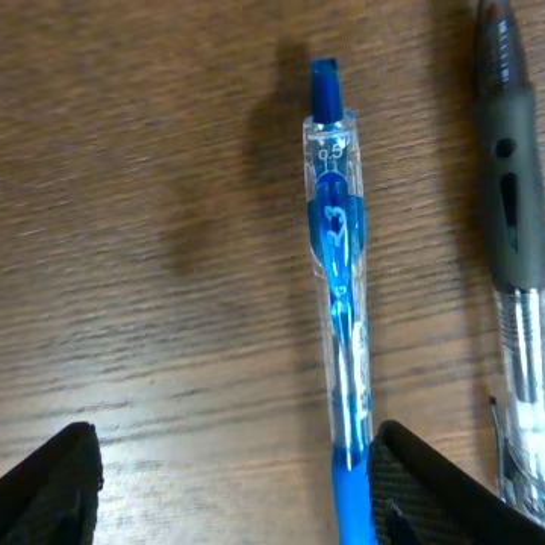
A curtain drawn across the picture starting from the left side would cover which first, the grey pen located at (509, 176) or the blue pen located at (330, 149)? the blue pen
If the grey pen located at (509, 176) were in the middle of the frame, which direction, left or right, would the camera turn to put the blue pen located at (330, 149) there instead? left
